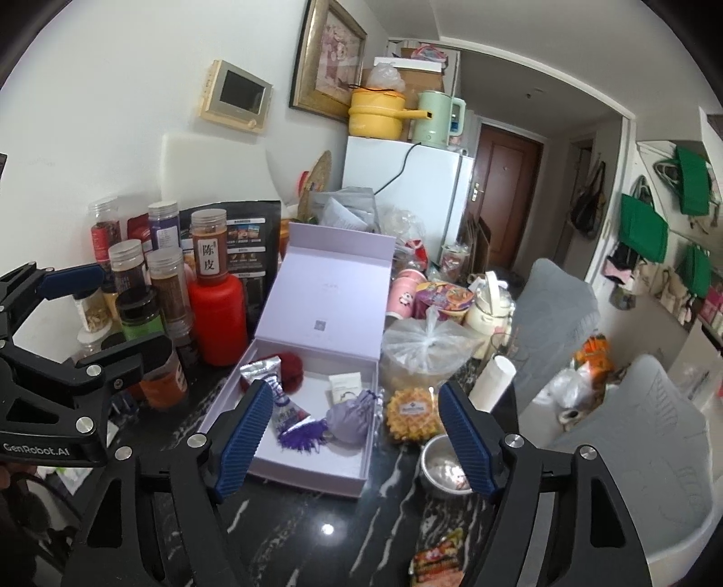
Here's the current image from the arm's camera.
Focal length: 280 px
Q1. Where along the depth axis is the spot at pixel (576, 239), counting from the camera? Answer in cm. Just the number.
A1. 171.8

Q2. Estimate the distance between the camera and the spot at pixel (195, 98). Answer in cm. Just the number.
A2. 39.2

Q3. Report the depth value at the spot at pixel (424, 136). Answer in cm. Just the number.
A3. 90.3

